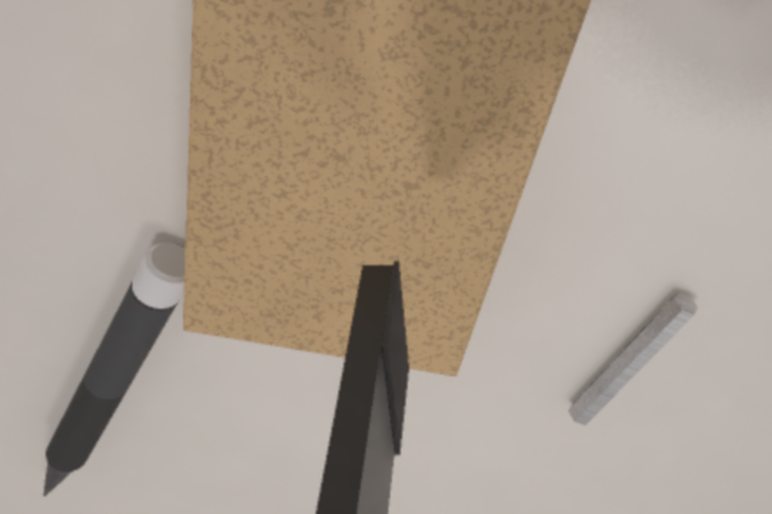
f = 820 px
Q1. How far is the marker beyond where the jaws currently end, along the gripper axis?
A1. Roughly 1.9 inches.

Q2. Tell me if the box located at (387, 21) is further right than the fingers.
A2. No.

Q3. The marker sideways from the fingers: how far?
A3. Left: 4.3 inches.

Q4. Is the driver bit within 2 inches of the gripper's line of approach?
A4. No.

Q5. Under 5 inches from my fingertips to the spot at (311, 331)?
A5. Yes.

